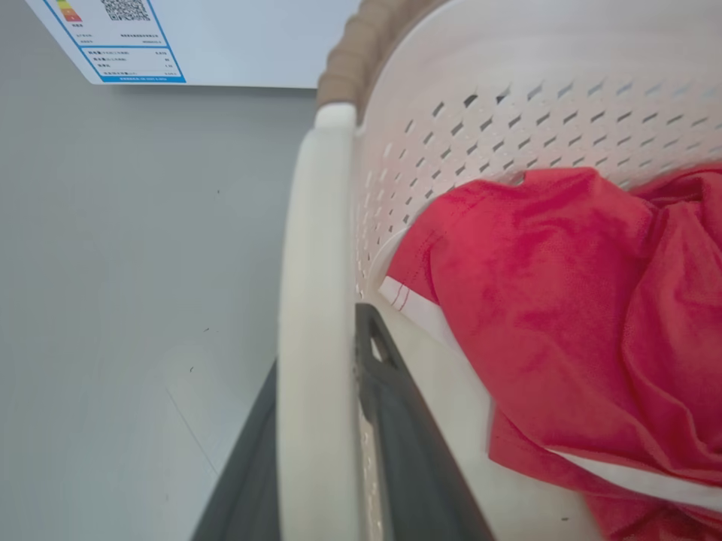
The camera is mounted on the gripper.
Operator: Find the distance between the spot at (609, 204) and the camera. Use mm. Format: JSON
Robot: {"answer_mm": 199}
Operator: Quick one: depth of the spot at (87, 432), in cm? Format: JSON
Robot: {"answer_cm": 24.9}
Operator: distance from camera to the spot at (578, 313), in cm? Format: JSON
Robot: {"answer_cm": 19.4}
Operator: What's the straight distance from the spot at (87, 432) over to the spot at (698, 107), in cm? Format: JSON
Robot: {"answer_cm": 40.9}
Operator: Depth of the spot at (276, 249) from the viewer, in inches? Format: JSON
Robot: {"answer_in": 11.4}
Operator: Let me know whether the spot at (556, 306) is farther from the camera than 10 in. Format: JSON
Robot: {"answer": false}
